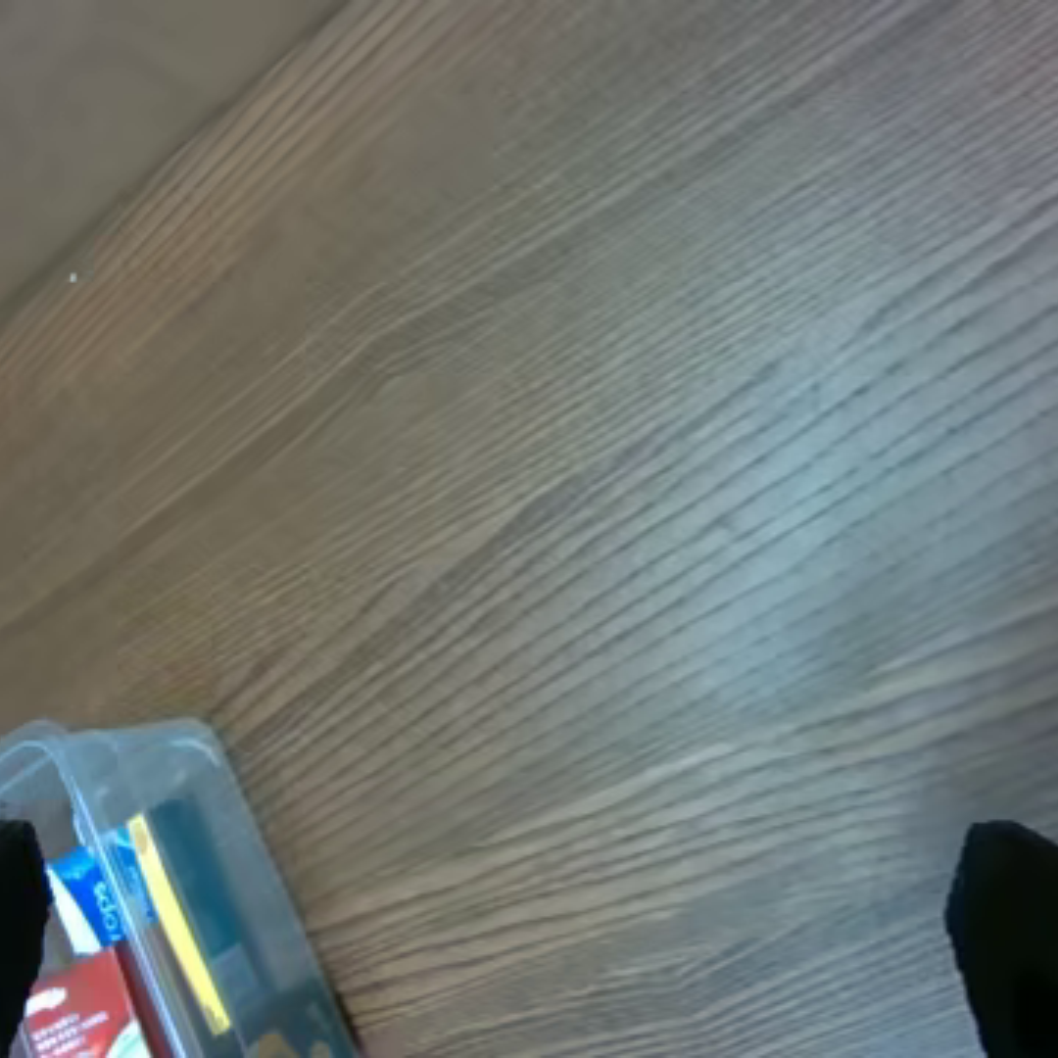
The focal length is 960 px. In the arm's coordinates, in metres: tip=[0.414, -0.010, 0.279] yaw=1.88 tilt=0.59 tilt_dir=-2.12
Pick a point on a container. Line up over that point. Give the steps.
Container: at (124, 792)
Spot straight below the gripper: (797, 625)
Gap right in the image ≈ -0.276 m
Gap up in the image ≈ -0.083 m
Image right, in the arm's axes = (cos(yaw), sin(yaw)) = (cos(1.88), sin(1.88)) = (-0.304, 0.953)
Image up, in the arm's axes = (-sin(yaw), cos(yaw)) = (-0.953, -0.304)
Move = gap right × image right + gap up × image up = -0.276 × (-0.304, 0.953) + (-0.083) × (-0.953, -0.304) = (0.163, -0.238) m
Goal = tip + move = (0.414, -0.010) + (0.163, -0.238) = (0.577, -0.248) m
Length of the move = √(0.163² + (-0.238)²) = 0.288 m
Lined up before the move (within 0.02 m)? 0.288 ≥ 0.02, so no
